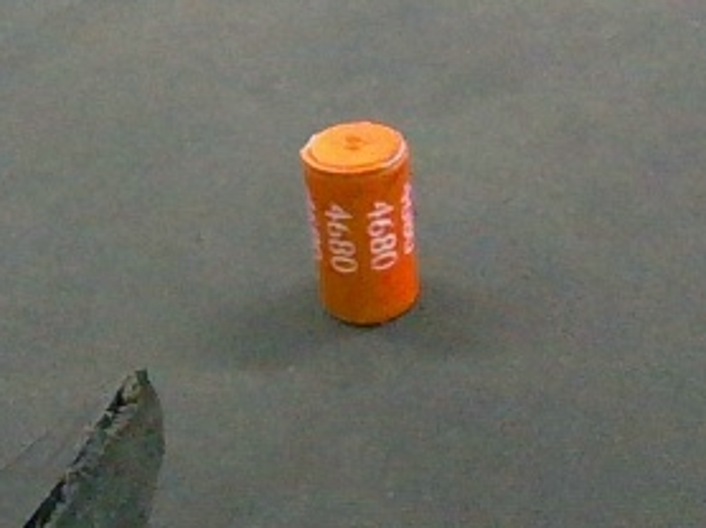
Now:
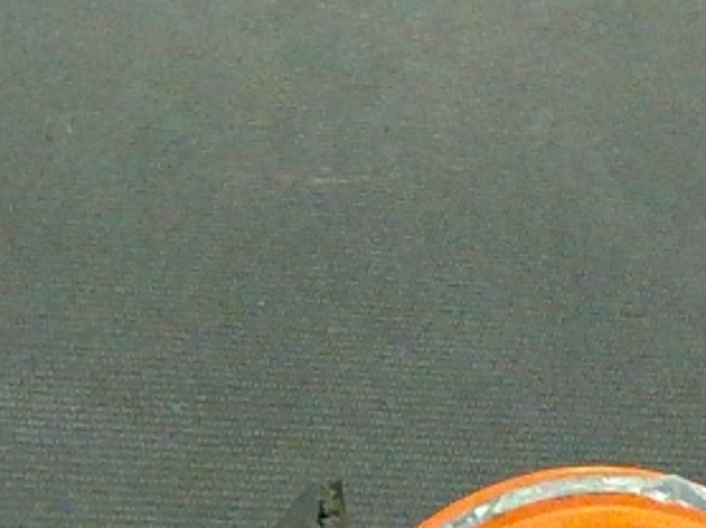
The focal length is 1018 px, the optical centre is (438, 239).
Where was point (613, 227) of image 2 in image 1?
[568, 250]
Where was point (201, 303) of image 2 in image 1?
[302, 312]
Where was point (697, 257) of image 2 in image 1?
[626, 261]
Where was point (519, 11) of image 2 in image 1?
[503, 138]
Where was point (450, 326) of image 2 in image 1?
[461, 310]
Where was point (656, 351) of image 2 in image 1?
[597, 313]
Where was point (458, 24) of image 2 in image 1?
[461, 150]
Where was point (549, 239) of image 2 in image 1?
[525, 261]
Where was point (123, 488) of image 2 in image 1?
[263, 405]
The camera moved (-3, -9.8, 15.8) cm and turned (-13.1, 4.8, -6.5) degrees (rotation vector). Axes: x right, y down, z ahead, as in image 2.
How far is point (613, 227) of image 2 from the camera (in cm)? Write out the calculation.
Same point in image 1: (568, 250)
Lens distortion: small
Corrected for the turn = (568, 250) rotated by (13.1, -4.8, 6.5) degrees = (495, 25)
Shift in y = 25 − 227 = -202 px
Pixels from centre = 25 − 239 = -214 px
Depth = (focal length × move down − pixels from centre × move ahead) ÷ shift = (1018 × (-9.8) − (-214) × 15.8) ÷ (-202) = (-9976.4 − (-3381.2)) ÷ (-202) = -6595.2 ÷ (-202) = 32.6 cm
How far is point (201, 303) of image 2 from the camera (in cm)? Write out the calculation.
Same point in image 1: (302, 312)
Lens distortion: small
Corrected for the turn = (302, 312) rotated by (13.1, -4.8, 6.5) degrees = (218, 56)
Shift in y = 56 − 303 = -247 px
Pixels from centre = 56 − 239 = -183 px
Depth = (focal length × move down − pixels from centre × move ahead) ÷ shift = (1018 × (-9.8) − (-183) × 15.8) ÷ (-247) = (-9976.4 − (-2891.4)) ÷ (-247) = -7085 ÷ (-247) = 28.7 cm
